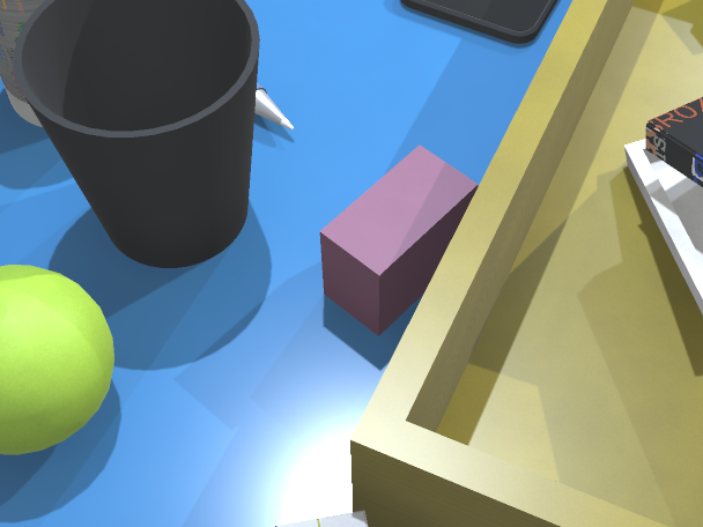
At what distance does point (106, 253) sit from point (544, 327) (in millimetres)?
190

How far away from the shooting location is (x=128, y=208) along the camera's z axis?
0.435 m

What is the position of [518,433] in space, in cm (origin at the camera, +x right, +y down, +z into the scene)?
(6.5, 6.6, 42.9)

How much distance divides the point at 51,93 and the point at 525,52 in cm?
23.6

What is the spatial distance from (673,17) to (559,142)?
0.132 m

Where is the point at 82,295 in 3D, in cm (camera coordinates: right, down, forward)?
(-9.9, 1.2, 41.3)

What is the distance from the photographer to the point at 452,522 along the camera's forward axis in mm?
366

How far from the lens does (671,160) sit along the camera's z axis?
1.469 feet

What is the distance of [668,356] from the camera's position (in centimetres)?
44.7

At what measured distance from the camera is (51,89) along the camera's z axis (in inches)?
17.27

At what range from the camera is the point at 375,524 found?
0.398m

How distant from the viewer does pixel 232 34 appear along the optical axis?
1.450ft

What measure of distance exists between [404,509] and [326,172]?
18.5 cm

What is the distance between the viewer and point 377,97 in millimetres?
534

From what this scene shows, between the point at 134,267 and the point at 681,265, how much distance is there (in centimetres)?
22.8

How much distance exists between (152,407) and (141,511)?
1.71 inches

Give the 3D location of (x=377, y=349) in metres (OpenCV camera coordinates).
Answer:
(0.011, 0.035, 0.455)

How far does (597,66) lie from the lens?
0.511 m
